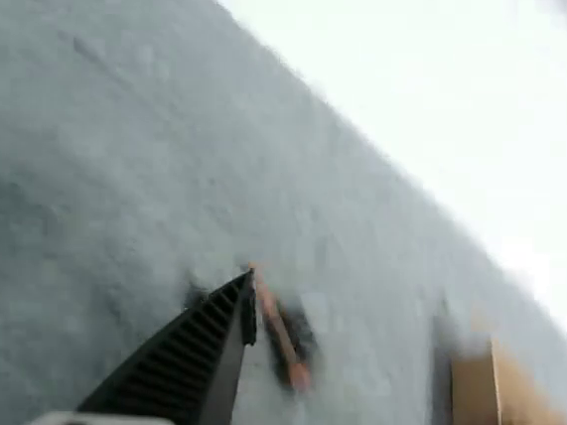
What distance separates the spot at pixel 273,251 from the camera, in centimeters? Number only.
30.4
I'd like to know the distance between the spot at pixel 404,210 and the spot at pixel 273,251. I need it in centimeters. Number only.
20.2
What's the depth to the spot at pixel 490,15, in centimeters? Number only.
40.6
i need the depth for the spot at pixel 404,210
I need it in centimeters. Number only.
45.6
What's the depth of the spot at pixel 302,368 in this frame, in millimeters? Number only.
264
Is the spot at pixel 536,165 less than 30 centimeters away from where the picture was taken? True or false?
False.
